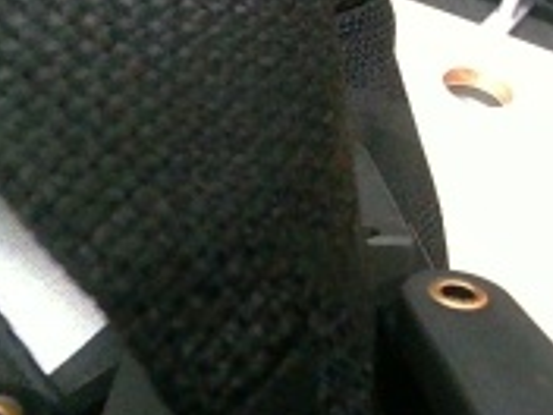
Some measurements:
Quick one: depth of the spot at pixel <428, 130>?
Answer: 44.3cm
The spot at pixel <460, 199> is how far from the camera?
Answer: 40.0cm
From the camera's point of view, is the spot at pixel <488, 67> or the spot at pixel <155, 403> farther away?
Answer: The spot at pixel <488, 67>
In terms of distance to the camera, which is greater: the spot at pixel <491, 73> or the spot at pixel <234, 80>?
Answer: The spot at pixel <491, 73>
Could you estimate how far the spot at pixel <318, 146> is from the camera?
Answer: 6.7cm
